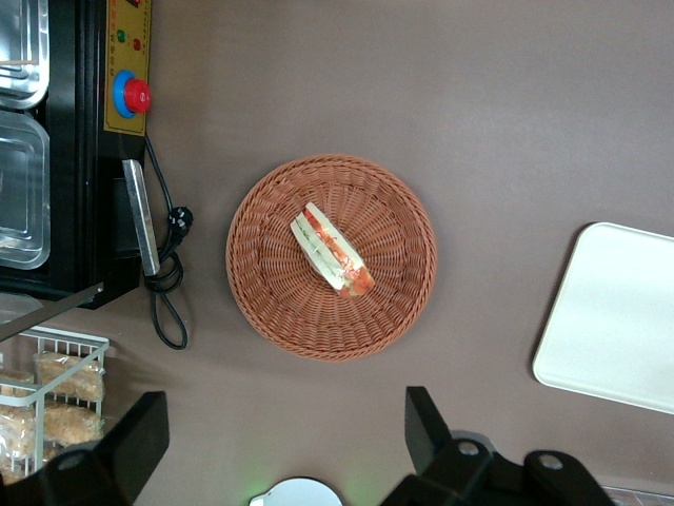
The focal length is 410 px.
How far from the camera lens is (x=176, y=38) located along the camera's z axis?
0.56 metres

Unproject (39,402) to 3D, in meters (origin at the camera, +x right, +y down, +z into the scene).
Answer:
(-0.399, 0.191, 0.540)

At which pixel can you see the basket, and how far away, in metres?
(264, 279), 0.614 metres

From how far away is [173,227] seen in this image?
0.59 meters

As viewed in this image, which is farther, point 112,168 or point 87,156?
point 112,168

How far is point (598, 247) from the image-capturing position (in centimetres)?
59.4

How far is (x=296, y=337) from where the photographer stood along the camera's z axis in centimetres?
60.1

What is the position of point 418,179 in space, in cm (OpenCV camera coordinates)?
(11.4, -11.3, 58.9)

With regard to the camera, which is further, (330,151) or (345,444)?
(345,444)

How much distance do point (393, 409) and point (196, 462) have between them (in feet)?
1.18

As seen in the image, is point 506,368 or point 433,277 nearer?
point 433,277

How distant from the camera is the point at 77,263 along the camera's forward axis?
1.636 feet

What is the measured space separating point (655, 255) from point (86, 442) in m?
0.92

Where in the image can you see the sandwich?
(332,249)

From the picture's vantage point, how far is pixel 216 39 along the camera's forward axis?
0.56m

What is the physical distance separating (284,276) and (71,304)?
27.1 centimetres

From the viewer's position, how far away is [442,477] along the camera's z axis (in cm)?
9.4

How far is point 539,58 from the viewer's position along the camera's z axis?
54.7cm

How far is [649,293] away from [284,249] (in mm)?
547
